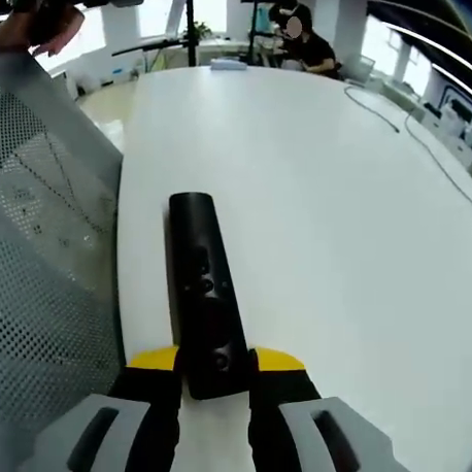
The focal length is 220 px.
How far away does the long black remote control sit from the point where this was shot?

Close to 12.7 cm.

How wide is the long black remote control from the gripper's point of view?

Best guess: 3.4 cm.

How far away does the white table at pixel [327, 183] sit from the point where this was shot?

The white table sits about 21.2 cm away.

